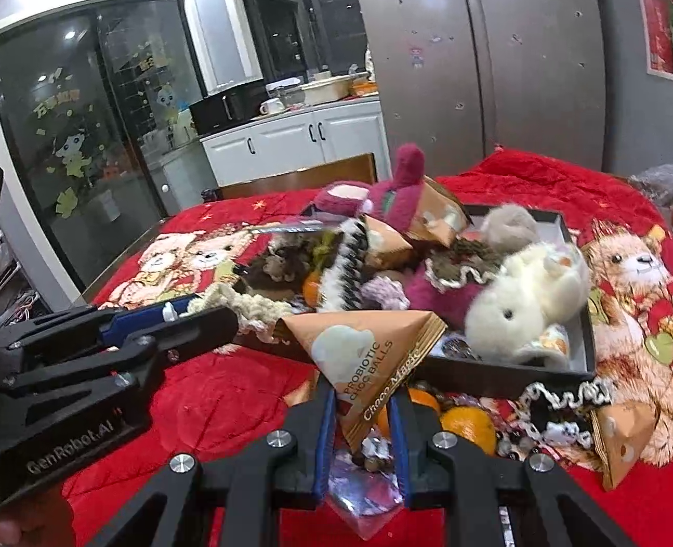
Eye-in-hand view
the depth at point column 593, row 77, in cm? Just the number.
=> 69.2
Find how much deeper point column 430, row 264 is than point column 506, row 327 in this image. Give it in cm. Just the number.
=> 6.3
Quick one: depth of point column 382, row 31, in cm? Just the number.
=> 91.1
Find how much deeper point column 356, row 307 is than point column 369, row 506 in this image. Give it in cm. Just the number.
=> 7.7
